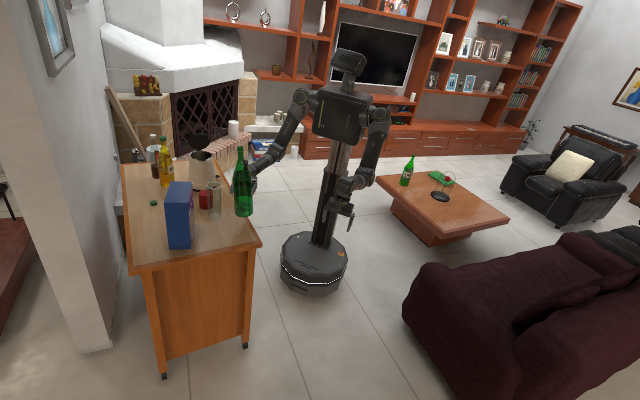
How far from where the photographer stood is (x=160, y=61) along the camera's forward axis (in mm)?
2610

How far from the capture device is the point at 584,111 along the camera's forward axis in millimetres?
5865

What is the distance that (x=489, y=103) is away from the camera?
5928 mm

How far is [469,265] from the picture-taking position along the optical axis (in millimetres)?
2304

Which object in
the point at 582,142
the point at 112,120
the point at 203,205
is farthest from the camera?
the point at 582,142

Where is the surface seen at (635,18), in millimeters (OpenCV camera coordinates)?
(5203, -2993, 5132)

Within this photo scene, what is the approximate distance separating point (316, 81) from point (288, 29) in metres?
0.69

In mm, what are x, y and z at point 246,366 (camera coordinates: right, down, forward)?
(-434, 982, 1836)

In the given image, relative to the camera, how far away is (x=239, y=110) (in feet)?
12.46

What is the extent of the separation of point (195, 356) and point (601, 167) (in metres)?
4.83

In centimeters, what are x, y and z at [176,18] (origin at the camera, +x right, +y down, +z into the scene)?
(-131.2, -165.9, 284.5)

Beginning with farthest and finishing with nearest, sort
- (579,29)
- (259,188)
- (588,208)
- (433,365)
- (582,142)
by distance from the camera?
(579,29), (582,142), (588,208), (259,188), (433,365)

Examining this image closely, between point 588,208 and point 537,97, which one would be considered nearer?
point 588,208

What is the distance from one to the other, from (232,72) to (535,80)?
5.41 meters

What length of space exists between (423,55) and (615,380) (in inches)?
166.49

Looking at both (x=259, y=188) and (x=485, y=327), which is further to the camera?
(x=259, y=188)

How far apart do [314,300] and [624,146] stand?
5.99 metres

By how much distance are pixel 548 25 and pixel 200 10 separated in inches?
230.98

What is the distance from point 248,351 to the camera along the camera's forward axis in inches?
75.38

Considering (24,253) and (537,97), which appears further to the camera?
(537,97)

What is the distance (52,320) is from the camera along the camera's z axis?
73.77 inches

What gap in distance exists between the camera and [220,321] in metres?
1.73

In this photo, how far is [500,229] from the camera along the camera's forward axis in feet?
12.03
